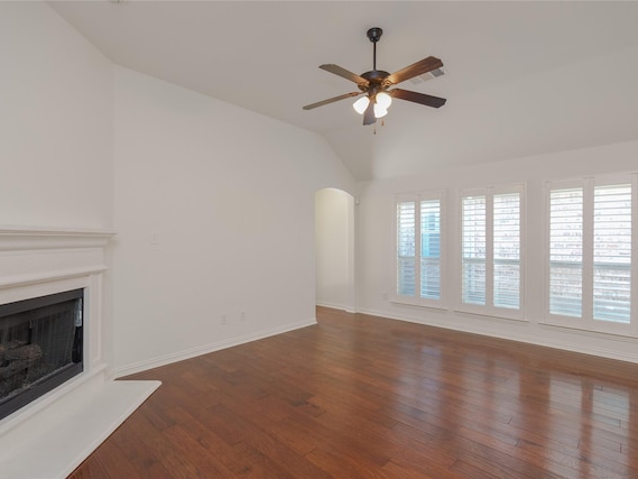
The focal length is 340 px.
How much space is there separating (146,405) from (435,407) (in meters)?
2.41

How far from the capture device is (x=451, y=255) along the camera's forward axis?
5.22 metres

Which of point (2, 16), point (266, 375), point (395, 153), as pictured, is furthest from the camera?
point (395, 153)

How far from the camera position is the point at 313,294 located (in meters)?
5.49

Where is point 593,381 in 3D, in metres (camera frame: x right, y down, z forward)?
(2.66, 1.38, 3.29)

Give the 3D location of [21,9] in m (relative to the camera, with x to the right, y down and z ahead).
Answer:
(-2.06, -1.59, 2.32)

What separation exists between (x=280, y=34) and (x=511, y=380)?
12.6 ft

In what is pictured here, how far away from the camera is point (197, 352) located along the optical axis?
402cm

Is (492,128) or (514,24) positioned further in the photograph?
(492,128)

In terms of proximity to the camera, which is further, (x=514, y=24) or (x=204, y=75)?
(x=204, y=75)

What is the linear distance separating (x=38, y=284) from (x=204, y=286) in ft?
5.93

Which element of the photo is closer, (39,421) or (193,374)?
(39,421)

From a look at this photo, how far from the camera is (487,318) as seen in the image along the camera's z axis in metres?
4.90

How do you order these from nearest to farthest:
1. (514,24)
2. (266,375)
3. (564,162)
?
(514,24) < (266,375) < (564,162)

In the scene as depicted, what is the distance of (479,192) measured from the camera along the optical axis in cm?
492

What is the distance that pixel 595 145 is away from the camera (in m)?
3.99

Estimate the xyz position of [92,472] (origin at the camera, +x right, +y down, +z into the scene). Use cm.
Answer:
(-135, 139, 200)

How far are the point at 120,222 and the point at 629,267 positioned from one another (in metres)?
5.53

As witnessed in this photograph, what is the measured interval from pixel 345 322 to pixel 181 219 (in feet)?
10.3

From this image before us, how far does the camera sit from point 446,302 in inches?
207

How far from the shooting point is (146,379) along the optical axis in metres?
3.31

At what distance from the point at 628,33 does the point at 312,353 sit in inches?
167

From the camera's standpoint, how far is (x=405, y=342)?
14.9 ft
